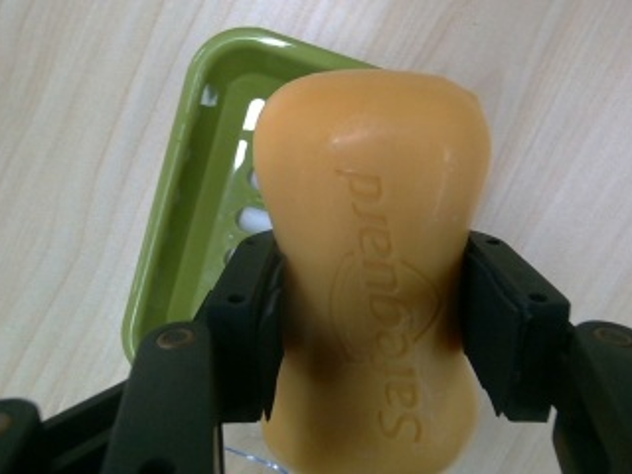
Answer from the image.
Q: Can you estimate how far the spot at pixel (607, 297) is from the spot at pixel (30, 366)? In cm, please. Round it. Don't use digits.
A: Twenty-six centimetres
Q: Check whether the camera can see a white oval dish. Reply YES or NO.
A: NO
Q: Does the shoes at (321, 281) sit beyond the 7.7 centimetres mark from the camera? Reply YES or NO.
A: Not in view
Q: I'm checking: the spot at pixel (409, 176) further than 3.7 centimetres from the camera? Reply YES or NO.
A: YES
